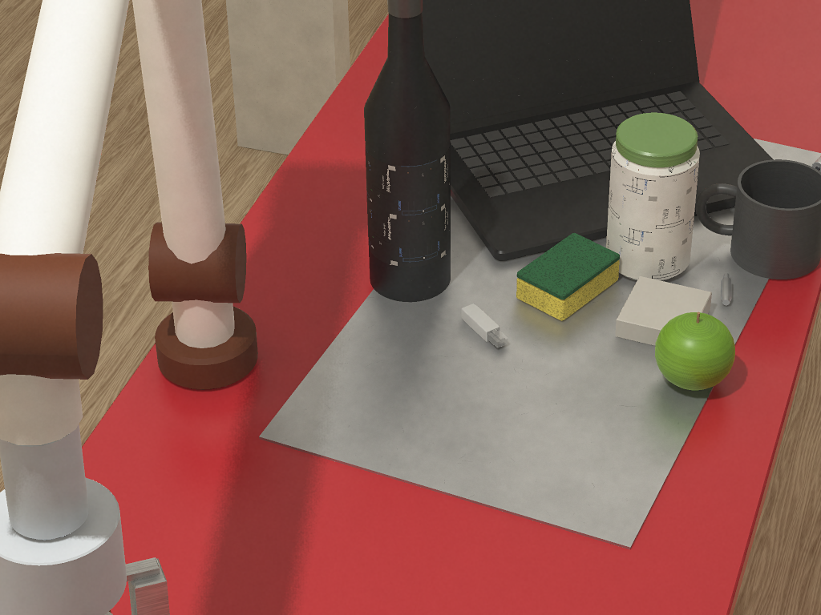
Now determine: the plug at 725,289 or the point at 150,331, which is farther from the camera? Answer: point at 150,331
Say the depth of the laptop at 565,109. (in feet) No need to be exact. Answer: 7
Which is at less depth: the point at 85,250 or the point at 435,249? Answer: point at 435,249
